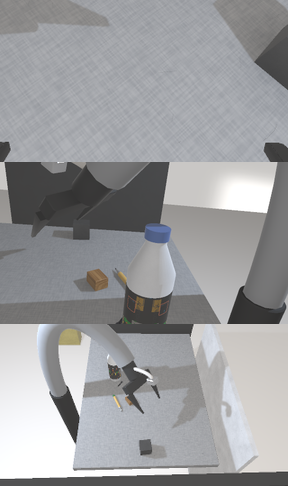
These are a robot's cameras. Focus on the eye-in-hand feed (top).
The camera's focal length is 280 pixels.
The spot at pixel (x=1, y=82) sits 211 mm from the camera.
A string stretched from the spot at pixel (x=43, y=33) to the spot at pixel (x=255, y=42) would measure 181 mm.
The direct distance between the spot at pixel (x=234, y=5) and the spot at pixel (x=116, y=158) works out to 171 mm.
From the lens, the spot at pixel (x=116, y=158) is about 205 mm away.
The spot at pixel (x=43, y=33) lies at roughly 228 mm from the camera.
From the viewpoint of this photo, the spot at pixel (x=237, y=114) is 228 mm away.
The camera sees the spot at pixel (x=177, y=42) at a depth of 242 mm.
